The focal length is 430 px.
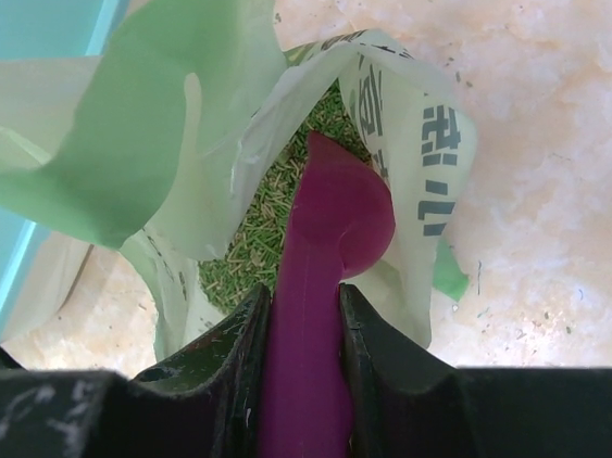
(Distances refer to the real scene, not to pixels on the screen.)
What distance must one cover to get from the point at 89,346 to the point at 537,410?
18.98 inches

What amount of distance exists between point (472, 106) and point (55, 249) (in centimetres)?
35.9

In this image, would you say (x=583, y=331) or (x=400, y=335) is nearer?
(x=400, y=335)

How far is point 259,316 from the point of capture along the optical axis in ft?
0.369

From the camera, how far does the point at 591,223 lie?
27.8cm

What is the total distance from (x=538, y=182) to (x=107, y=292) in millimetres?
398

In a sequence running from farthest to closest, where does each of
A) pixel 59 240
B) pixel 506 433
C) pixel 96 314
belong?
1. pixel 96 314
2. pixel 59 240
3. pixel 506 433

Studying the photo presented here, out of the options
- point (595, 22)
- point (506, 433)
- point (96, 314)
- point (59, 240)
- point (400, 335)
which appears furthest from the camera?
point (96, 314)

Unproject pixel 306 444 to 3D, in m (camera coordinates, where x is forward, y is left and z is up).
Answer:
(0.086, 0.000, -0.044)

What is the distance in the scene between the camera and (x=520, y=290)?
0.964 ft

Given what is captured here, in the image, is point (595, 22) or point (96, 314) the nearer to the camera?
point (595, 22)

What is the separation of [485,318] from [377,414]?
0.266m

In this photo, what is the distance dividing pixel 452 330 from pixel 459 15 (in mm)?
233

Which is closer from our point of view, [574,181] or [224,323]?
[224,323]

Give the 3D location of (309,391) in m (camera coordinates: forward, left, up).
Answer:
(0.097, -0.001, -0.037)

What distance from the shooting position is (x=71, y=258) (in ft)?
1.331

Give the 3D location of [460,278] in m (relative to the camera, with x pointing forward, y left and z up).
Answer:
(0.308, -0.113, -0.036)

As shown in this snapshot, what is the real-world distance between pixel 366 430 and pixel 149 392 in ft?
0.155

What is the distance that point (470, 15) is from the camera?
0.307 metres

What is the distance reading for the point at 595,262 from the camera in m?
0.277

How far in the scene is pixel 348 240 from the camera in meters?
0.164

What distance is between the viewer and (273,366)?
10.5 centimetres

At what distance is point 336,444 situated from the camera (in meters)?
0.088
